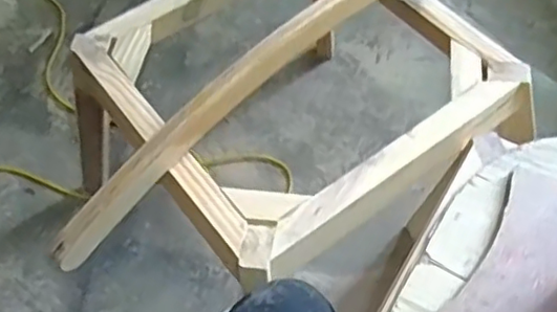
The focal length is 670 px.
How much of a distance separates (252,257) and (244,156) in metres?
0.573

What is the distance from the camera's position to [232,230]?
73.9 centimetres

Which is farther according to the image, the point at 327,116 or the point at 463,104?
the point at 327,116

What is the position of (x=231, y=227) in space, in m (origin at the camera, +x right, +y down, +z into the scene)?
(-0.052, 0.080, 0.743)

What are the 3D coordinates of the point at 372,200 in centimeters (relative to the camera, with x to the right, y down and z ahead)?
(11.0, 5.2, 77.8)

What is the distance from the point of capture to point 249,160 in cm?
129.0

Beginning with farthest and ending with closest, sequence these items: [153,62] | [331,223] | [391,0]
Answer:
[153,62]
[391,0]
[331,223]

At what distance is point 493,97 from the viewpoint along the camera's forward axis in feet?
2.746

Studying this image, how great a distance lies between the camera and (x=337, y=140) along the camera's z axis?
1280 millimetres

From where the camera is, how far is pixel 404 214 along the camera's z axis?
1.164 metres

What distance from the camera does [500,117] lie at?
860mm

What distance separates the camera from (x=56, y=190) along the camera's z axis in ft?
4.287

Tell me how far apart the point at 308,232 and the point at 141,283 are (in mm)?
501

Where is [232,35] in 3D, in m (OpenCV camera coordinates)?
(-0.105, -0.277, 1.521)

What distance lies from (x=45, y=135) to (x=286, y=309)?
97.3 centimetres

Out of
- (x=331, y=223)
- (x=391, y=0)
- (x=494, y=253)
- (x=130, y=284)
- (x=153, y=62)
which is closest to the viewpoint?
(x=494, y=253)

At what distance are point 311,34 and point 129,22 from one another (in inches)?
10.77

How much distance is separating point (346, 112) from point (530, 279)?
0.688 m

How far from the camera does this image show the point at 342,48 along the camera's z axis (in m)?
1.424

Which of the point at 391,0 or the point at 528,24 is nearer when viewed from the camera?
the point at 391,0

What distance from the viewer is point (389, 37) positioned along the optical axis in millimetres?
1464

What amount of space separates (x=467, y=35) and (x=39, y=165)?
0.911 metres

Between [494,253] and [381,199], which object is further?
[381,199]
